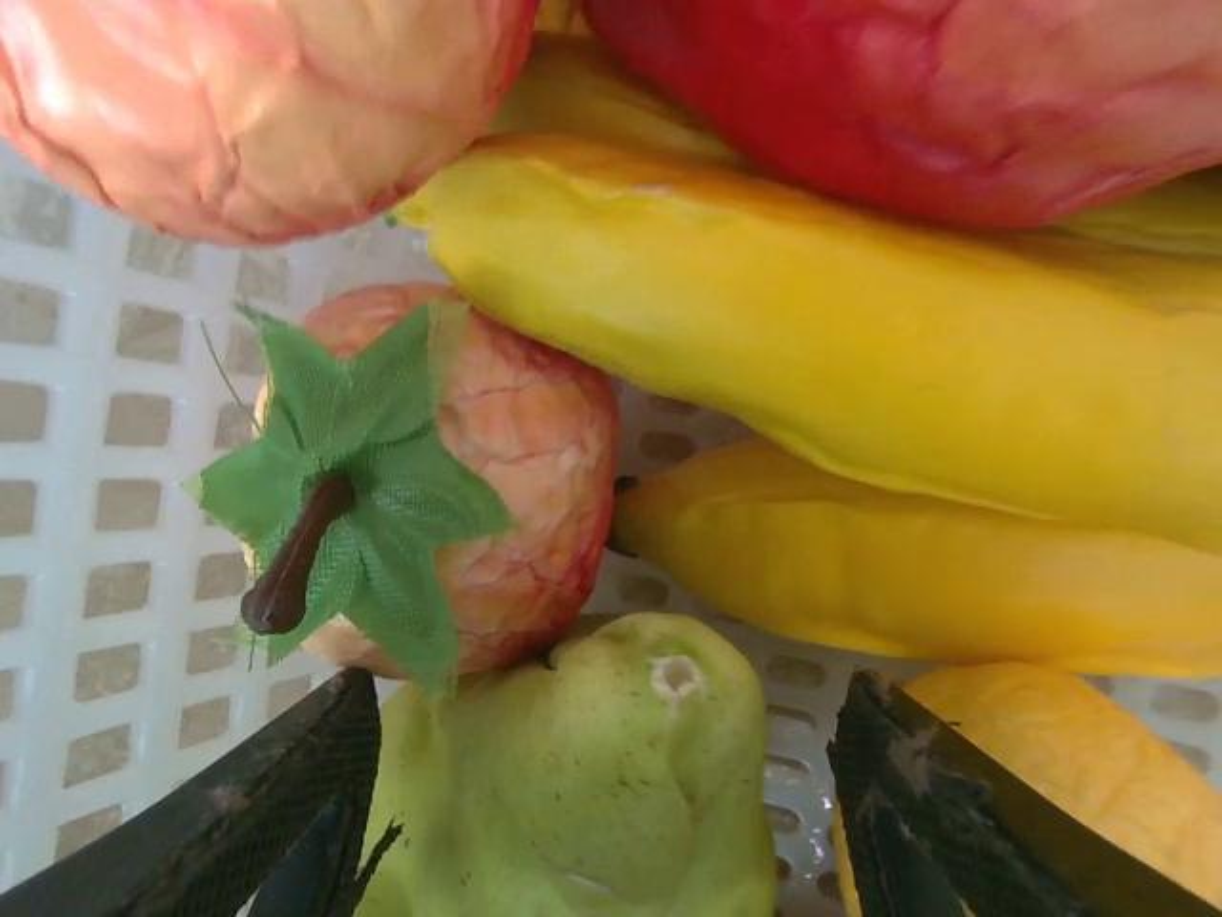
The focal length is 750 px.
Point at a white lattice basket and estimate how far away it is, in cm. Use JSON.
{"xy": [86, 763], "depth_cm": 10.7}
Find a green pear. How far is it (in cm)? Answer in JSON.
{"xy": [587, 784], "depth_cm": 8.2}
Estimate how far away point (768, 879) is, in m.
0.098
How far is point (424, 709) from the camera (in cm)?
9.9
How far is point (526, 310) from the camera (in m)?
0.079
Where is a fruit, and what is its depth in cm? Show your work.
Location: (961, 367)
Opposite edges: (791, 449), (850, 206)
Size in the image = √((850 − 791)² + (449 − 206)²) = 250 px
Real size ≈ 2.5 cm
Depth = focal length × real size / size in the image = 750 × 2.5 / 250 = 7.5 cm
